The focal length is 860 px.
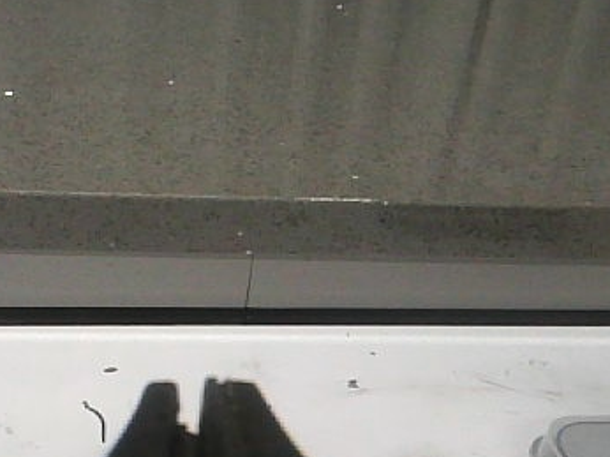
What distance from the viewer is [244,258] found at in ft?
1.771

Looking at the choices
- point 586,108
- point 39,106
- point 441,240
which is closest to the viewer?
point 441,240

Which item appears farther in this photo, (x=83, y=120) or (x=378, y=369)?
(x=83, y=120)

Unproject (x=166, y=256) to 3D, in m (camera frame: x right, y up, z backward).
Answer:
(-0.086, -0.017, -0.531)

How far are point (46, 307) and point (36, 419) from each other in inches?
3.62

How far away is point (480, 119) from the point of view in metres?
0.677

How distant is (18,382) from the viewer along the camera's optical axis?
486 millimetres

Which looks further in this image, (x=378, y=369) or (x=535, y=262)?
(x=535, y=262)

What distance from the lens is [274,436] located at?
0.104 metres

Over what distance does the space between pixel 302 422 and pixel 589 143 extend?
31.5 cm

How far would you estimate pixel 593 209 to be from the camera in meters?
0.565

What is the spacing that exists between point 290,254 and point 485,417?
14.9 cm

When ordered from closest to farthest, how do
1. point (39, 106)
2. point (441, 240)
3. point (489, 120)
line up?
1. point (441, 240)
2. point (39, 106)
3. point (489, 120)

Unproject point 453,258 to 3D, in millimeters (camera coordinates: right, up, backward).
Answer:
(94, -19, -565)

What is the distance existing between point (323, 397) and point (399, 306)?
0.101 metres

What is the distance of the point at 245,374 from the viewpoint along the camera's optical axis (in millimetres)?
520

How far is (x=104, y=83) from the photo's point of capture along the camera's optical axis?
65.5 cm

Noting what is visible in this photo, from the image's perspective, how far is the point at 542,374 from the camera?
1.847 feet

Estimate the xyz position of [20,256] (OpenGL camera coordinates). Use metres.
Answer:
(-0.173, -0.017, -0.511)

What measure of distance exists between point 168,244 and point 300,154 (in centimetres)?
11.7

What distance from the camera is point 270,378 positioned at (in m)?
0.522

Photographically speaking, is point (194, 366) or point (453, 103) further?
point (453, 103)

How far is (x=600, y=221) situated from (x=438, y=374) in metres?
0.141
